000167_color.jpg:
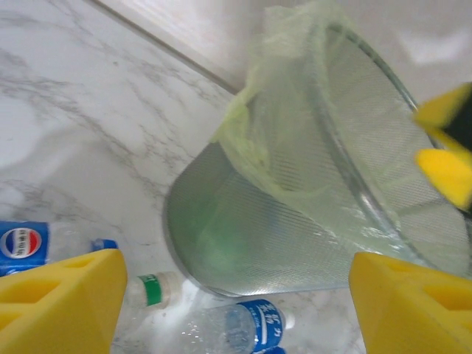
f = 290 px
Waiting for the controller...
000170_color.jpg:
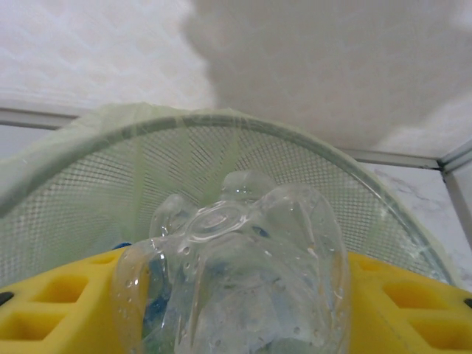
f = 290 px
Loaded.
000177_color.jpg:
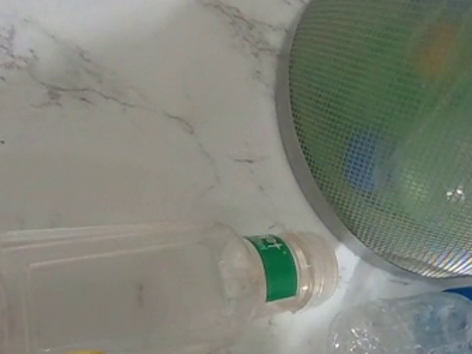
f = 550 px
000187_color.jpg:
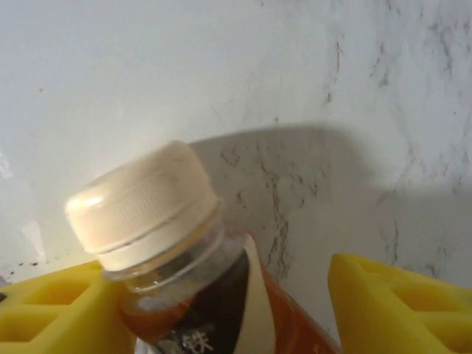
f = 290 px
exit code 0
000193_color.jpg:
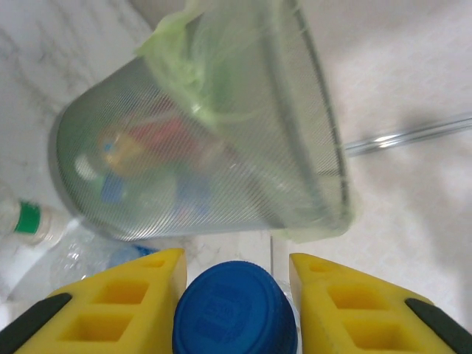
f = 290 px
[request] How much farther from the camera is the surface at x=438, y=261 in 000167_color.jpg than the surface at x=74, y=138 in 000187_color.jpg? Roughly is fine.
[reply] 19 centimetres.
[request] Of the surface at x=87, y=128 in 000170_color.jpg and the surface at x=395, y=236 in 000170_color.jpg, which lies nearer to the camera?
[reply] The surface at x=87, y=128 in 000170_color.jpg.
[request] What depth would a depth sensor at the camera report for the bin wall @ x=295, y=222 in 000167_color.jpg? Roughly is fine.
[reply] About 22 centimetres.
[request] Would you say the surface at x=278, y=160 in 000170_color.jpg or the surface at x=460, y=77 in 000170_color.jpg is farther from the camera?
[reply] The surface at x=460, y=77 in 000170_color.jpg.
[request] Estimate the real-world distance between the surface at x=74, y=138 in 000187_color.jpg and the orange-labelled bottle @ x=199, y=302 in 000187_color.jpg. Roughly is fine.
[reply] About 5 centimetres.
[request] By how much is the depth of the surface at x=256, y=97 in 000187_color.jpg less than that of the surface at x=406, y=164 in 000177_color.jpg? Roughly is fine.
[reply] 16 centimetres.
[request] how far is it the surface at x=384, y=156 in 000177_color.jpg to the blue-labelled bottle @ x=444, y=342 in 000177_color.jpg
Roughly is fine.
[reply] About 12 centimetres.
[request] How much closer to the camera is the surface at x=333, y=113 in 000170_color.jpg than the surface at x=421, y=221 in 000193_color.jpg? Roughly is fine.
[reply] 23 centimetres.
